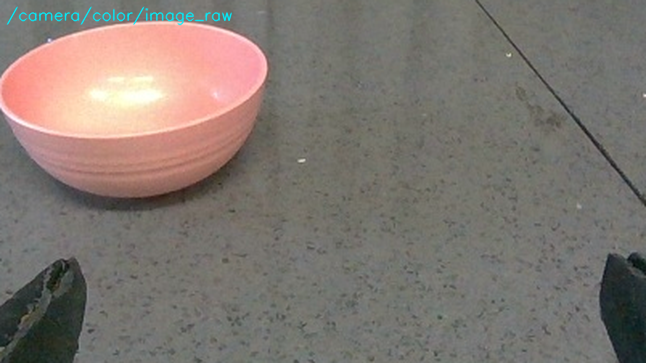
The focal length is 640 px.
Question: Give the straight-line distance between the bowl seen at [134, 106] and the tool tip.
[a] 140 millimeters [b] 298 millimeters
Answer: b

